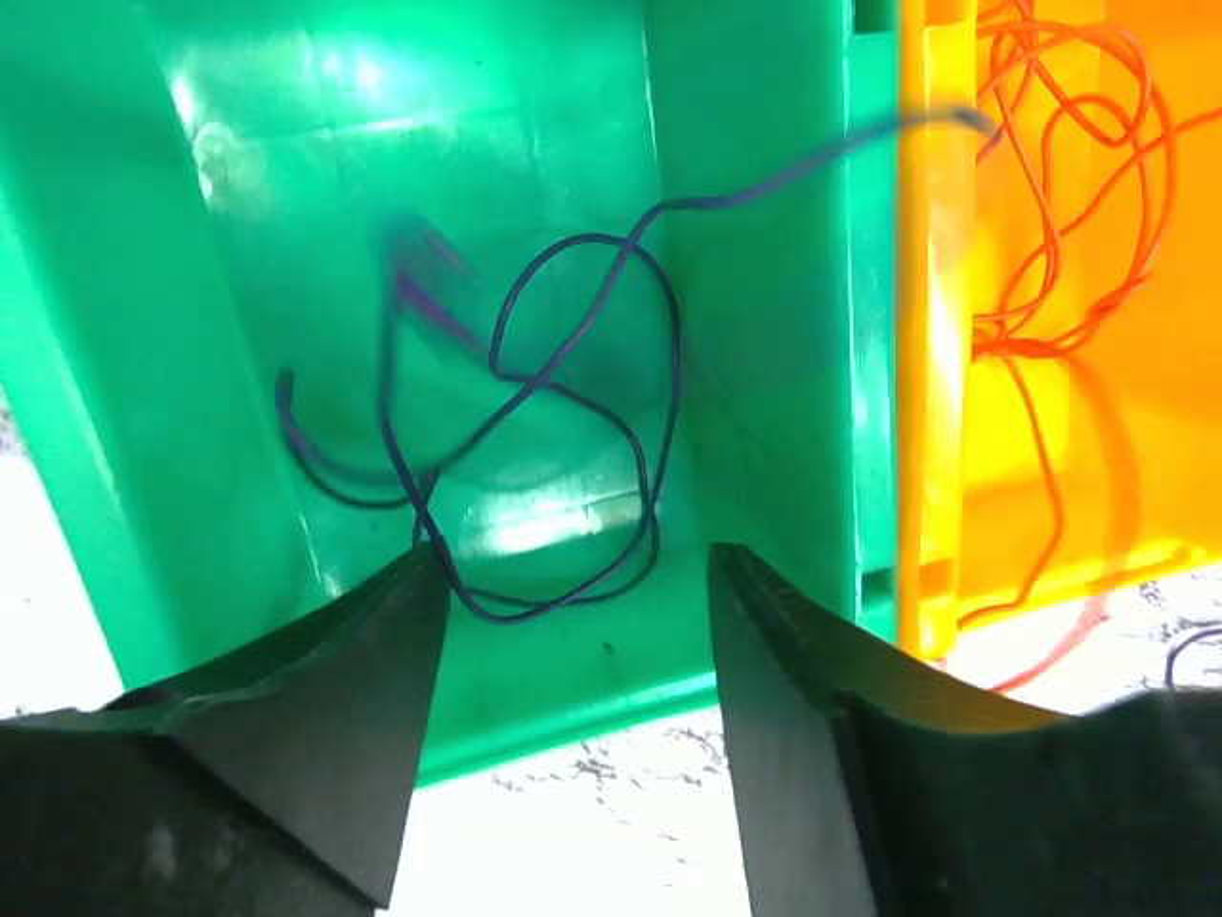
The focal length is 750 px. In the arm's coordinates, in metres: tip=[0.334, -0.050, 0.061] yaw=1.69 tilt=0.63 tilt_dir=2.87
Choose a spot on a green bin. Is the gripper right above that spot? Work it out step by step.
Green bin: at (210, 161)
Where the gripper would land: (544, 492)
Gap right in the image ≈ -0.065 m
Gap up in the image ≈ 0.077 m
Image right, in the arm's axes = (cos(yaw), sin(yaw)) = (cos(1.69), sin(1.69)) = (-0.119, 0.993)
Image up, in the arm's axes = (-sin(yaw), cos(yaw)) = (-0.993, -0.119)
Move = gap right × image right + gap up × image up = -0.065 × (-0.119, 0.993) + 0.077 × (-0.993, -0.119) = (-0.069, -0.074) m
Goal = tip + move = (0.334, -0.050) + (-0.069, -0.074) = (0.265, -0.124) m
Distance to move = √((-0.069)² + (-0.074)²) = 0.101 m
Lined up (within 0.02 m)? 0.101 ≥ 0.02, so no
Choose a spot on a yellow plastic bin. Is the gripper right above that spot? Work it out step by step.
Yellow plastic bin: at (1131, 409)
Where the gripper would land: (544, 492)
Gap right in the image ≈ 0.158 m
Gap up in the image ≈ 0.017 m
Image right, in the arm's axes = (cos(yaw), sin(yaw)) = (cos(1.69), sin(1.69)) = (-0.119, 0.993)
Image up, in the arm's axes = (-sin(yaw), cos(yaw)) = (-0.993, -0.119)
Move = gap right × image right + gap up × image up = 0.158 × (-0.119, 0.993) + 0.017 × (-0.993, -0.119) = (-0.036, 0.155) m
Goal = tip + move = (0.334, -0.050) + (-0.036, 0.155) = (0.298, 0.105) m
Distance to move = √((-0.036)² + 0.155²) = 0.159 m
Lined up (within 0.02 m)? 0.159 ≥ 0.02, so no
